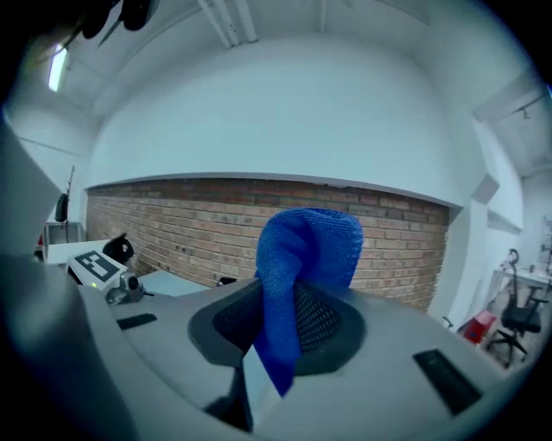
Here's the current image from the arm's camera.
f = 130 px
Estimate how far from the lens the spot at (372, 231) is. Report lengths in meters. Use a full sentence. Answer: Along the camera's viewing axis, the spot at (372, 231) is 0.624 m out.
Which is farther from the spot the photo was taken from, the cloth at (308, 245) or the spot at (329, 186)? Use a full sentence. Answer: For the cloth at (308, 245) versus the spot at (329, 186), the deeper object is the spot at (329, 186).
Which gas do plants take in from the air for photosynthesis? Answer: Carbon dioxide
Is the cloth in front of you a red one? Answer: No, the cloth is blue.
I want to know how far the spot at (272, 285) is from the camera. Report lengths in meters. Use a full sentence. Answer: Looking through the camera, the spot at (272, 285) is about 0.091 m away.
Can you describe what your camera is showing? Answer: A blue cloth is held up over a dark, mesh-like object on a grey surface, with a brick and white wall behind and an office chair off to the right.
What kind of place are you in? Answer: It's an indoor room with white upper walls and exposed brick below, like a workshop or lab.
